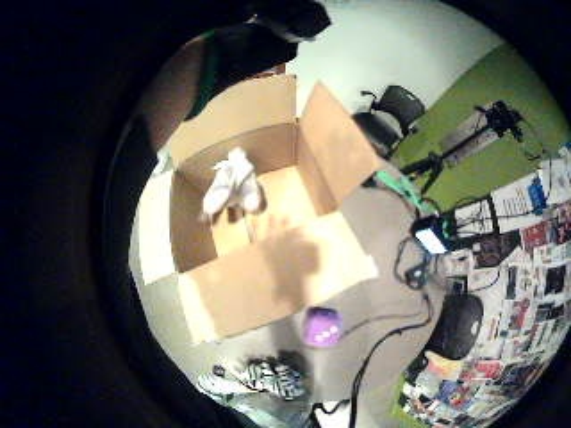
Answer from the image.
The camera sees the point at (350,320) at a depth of 0.31 m.
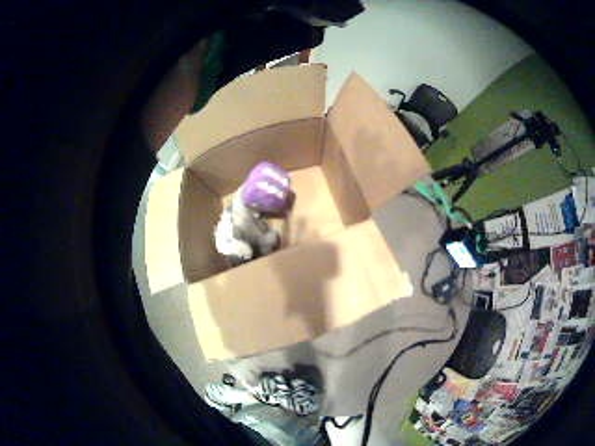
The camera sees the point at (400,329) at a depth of 0.31 m.
